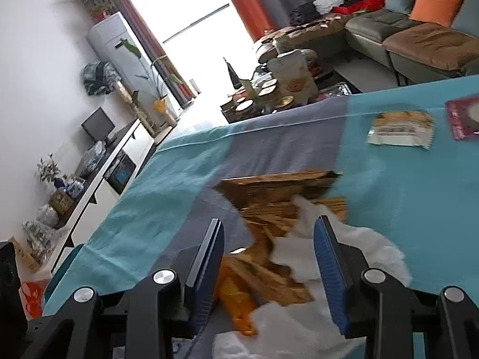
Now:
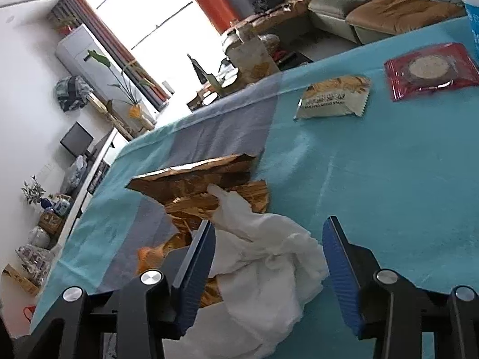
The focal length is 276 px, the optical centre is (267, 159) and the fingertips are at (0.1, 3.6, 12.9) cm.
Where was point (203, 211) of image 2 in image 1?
[281, 219]
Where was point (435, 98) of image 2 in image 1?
out of view
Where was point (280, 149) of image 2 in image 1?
[352, 169]
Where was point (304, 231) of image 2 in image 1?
[393, 246]
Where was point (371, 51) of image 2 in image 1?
[432, 89]
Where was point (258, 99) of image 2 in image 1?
[324, 118]
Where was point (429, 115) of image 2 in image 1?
out of view
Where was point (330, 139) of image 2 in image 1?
[399, 167]
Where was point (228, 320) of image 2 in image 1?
[317, 320]
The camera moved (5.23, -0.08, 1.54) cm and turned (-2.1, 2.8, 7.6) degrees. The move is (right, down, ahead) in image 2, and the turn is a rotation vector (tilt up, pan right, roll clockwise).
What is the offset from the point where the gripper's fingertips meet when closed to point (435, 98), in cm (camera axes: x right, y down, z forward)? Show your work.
Match in image 1: out of view, so can't triangulate
Estimated depth ≈ 16.7 cm
Right of the camera ≈ 12.0 cm
Down from the camera ≈ -4.4 cm
From the fingertips = (right, down, depth) − fingertips = (12.0, -4.4, 16.7) − (0.1, 3.6, 12.9) = (11.9, -8.0, 3.8) cm
Between the fingers? no
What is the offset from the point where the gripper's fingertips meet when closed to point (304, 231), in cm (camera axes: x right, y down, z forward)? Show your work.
Match in image 1: (393, 246)
Lens distortion: too large to triangulate
Estimated depth ≈ 13.2 cm
Right of the camera ≈ 1.8 cm
Down from the camera ≈ 3.6 cm
From the fingertips = (right, down, depth) − fingertips = (1.8, 3.6, 13.2) − (0.1, 3.6, 12.9) = (1.7, 0.0, 0.3) cm
Between the fingers? yes
